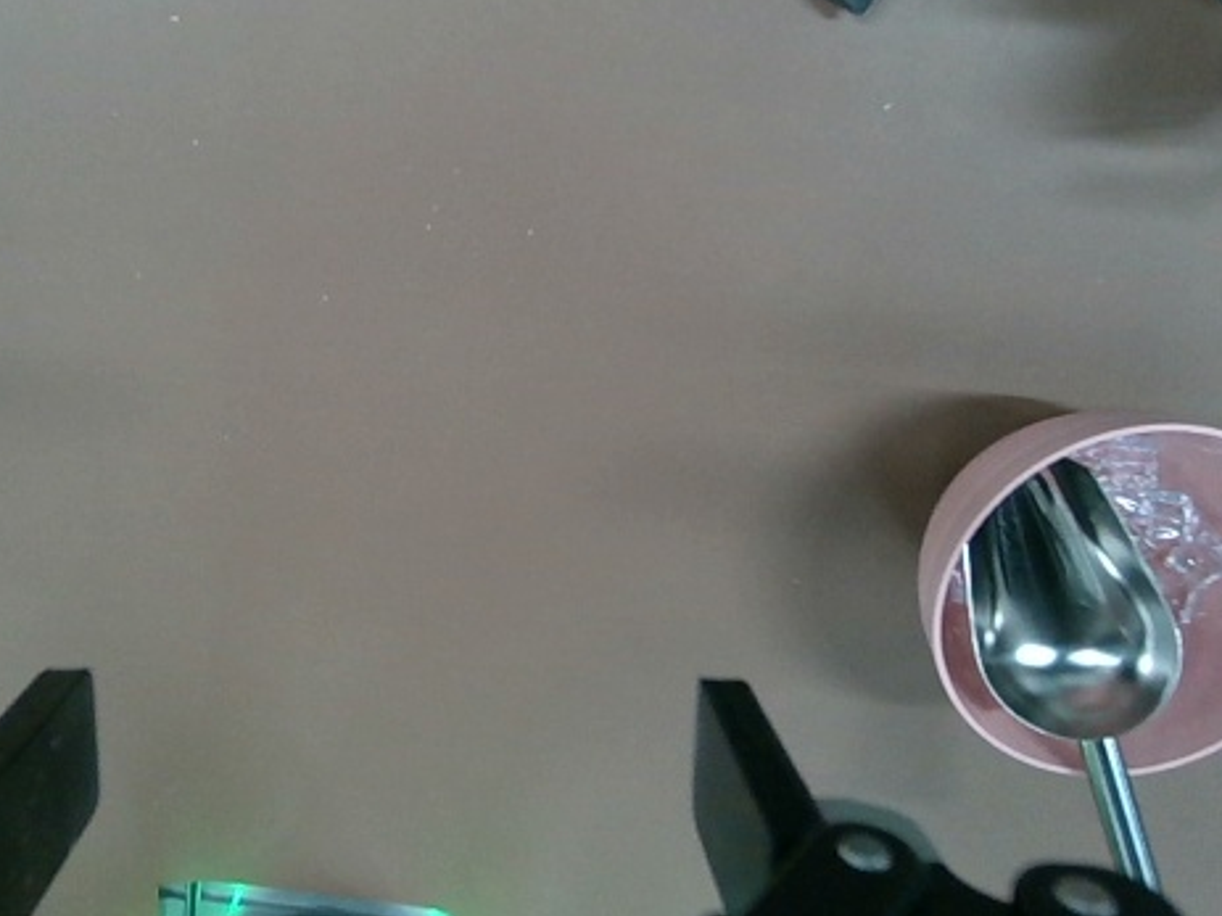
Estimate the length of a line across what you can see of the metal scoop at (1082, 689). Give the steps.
Real size ≈ 8.7 cm
Edge pixels: (1026, 722), (1179, 633)
Size in the image = √((1179 - 1026)² + (722 - 633)²) = 177 px
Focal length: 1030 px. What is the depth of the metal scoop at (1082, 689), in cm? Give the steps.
Distance = focal length · real size / size in the image = 1030 · 8.7 / 177 = 50.6 cm
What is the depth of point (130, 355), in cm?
57.7
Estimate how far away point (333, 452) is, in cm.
59.0
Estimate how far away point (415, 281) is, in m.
0.561
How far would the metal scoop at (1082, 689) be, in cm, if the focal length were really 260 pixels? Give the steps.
Distance = focal length · real size / size in the image = 260 · 8.7 / 177 = 12.8 cm
